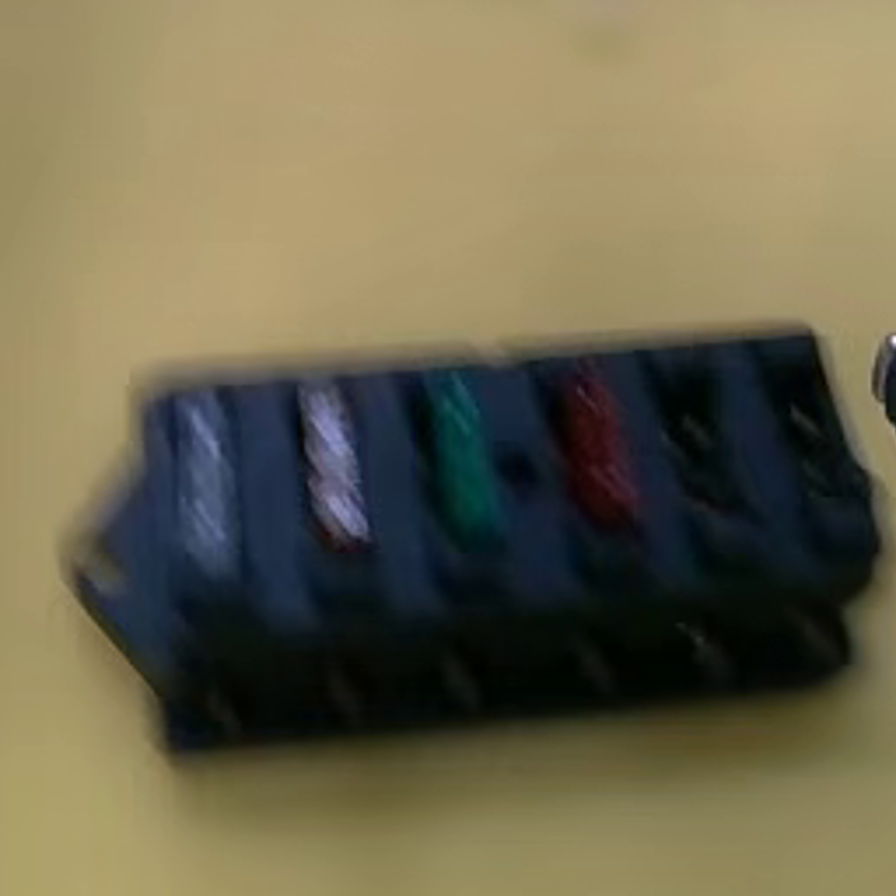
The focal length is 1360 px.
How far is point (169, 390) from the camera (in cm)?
17.5
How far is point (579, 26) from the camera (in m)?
0.245
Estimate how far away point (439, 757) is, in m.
0.180
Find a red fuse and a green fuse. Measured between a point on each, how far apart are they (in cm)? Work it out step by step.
Red fuse: at (603, 491), depth ≈ 16.4 cm
Green fuse: at (456, 428), depth ≈ 16.9 cm
Difference in the image plane ≈ 1.9 cm
Depth difference = 16.9 − 16.4 = 0.5 cm
Distance = √(difference in the image plane² + depth difference²) = √(1.9² + 0.5²) = 2.0 cm
